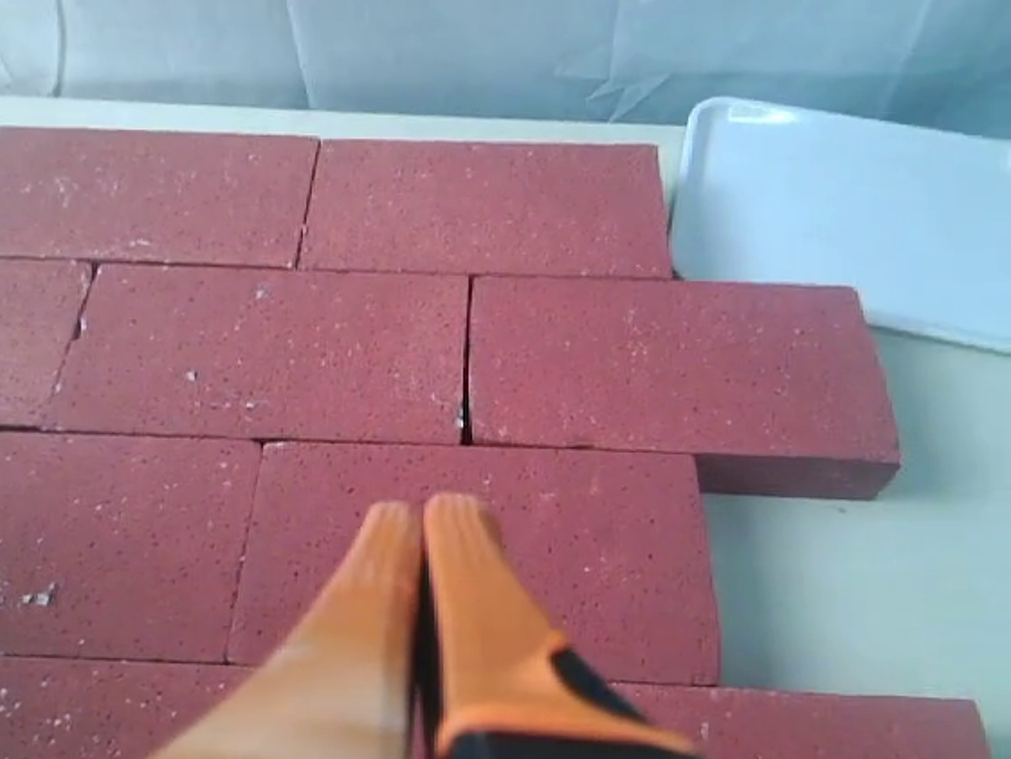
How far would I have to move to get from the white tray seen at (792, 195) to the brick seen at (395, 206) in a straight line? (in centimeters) 29.7 centimeters
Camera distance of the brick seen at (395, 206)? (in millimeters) 598 millimeters
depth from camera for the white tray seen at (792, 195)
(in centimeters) 66.0 centimeters
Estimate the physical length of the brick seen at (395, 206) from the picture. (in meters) 0.236 meters
